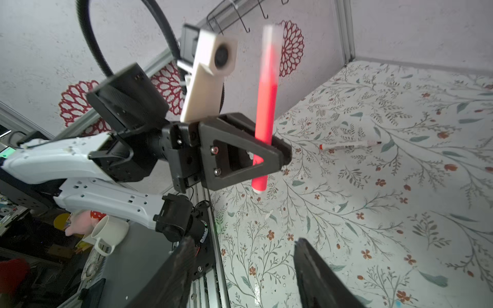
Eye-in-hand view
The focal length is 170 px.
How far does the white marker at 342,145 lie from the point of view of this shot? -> 0.433m
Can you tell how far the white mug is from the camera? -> 0.635m
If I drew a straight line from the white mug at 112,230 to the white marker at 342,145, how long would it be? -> 0.816m
